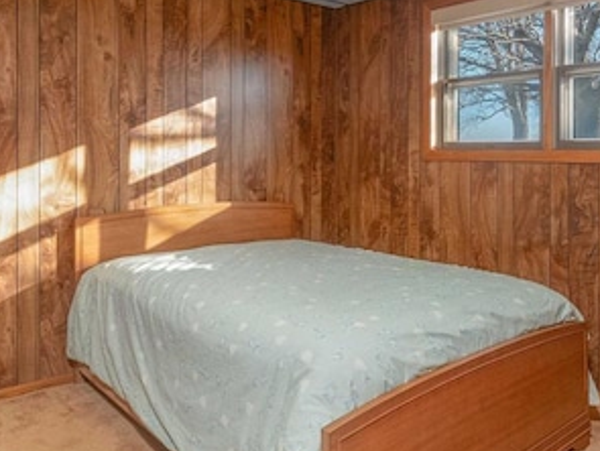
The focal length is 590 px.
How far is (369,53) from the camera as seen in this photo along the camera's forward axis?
13.2ft

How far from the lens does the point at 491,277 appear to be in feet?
8.81

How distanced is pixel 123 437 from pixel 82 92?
71.2 inches

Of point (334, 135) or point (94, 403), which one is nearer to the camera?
point (94, 403)

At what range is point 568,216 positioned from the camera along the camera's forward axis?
302 centimetres

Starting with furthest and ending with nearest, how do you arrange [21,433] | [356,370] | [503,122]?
[503,122] > [21,433] > [356,370]

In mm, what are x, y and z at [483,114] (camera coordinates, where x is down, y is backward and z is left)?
(-681, -3479, -1121)

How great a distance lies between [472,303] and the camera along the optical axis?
227 cm

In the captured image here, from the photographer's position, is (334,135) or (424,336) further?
(334,135)

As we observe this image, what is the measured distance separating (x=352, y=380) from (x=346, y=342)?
0.45ft

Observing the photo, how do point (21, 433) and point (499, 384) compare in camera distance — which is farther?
point (21, 433)

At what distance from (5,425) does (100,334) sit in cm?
57

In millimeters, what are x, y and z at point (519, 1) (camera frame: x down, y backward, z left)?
(-1246, -3074, -1221)

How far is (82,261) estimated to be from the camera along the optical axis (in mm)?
3324

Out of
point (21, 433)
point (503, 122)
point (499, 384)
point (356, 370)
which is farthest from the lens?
point (503, 122)

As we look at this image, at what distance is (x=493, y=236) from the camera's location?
3.37 metres

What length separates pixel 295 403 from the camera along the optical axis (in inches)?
68.8

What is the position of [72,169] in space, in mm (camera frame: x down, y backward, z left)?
(-325, -3328, 1253)

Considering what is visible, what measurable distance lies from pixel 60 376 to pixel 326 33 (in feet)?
9.37

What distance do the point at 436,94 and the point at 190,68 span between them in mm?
1579

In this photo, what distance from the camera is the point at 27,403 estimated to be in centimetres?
319

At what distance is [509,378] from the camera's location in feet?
7.16

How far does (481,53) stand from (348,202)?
1430 millimetres
